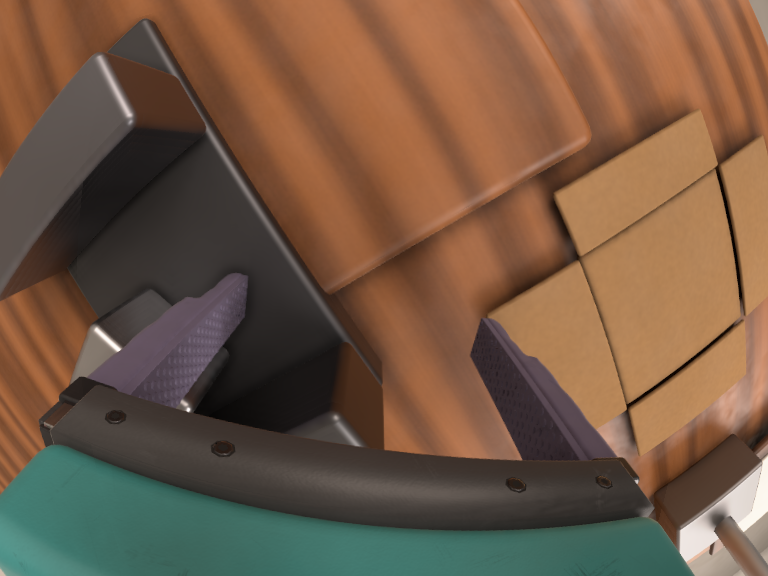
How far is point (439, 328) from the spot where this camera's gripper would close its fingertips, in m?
0.058

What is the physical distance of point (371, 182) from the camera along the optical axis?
0.195 metres

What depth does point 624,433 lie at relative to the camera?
0.277m

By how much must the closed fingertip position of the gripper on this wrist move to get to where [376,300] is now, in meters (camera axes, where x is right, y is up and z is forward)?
(0.007, 0.008, 0.028)

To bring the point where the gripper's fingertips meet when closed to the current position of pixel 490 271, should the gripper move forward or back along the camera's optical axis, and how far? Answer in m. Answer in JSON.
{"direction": "forward", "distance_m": 0.024}

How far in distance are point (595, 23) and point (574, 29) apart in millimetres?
18

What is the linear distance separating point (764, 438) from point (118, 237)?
62.8 centimetres

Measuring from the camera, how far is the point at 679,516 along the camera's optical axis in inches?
10.35

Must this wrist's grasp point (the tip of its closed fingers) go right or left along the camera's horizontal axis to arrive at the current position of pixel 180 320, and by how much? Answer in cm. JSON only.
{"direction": "left", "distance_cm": 6.4}

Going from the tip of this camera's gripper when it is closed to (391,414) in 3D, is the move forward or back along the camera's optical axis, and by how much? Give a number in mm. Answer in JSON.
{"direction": "forward", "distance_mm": 55}

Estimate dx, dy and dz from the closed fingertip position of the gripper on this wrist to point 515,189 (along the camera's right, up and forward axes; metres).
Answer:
(0.088, 0.074, 0.008)

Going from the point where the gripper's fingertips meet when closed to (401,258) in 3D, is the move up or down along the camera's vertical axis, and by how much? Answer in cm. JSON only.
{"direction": "up", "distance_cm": 3.3}

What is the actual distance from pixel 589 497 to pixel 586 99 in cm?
22.1

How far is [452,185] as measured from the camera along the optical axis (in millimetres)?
195

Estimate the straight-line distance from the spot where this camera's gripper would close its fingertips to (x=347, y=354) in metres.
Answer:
0.023

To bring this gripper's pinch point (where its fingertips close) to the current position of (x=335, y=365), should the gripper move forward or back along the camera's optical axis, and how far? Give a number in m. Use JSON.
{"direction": "back", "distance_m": 0.024}

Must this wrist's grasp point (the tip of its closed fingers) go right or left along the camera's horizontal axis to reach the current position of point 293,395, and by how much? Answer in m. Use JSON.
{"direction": "left", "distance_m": 0.032}

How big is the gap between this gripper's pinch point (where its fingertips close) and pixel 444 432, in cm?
12.1

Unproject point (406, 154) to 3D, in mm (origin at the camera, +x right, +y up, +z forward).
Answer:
(11, 68, 190)

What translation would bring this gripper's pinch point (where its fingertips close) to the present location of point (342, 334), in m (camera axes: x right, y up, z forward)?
(-0.011, -0.009, 0.003)
